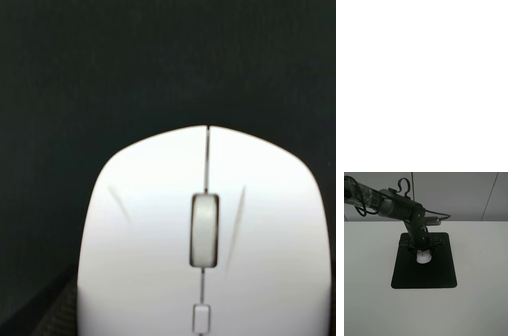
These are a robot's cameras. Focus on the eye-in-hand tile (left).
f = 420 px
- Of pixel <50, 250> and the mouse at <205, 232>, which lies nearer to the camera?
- The mouse at <205, 232>.
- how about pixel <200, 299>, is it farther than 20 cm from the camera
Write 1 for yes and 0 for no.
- 0
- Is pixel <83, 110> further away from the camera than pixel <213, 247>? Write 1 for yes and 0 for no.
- 1
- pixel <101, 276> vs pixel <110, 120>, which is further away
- Pixel <110, 120>.
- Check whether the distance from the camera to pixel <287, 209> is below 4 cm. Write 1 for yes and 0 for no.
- 0
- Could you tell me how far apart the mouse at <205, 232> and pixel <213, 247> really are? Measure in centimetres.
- Roughly 0.4 cm.
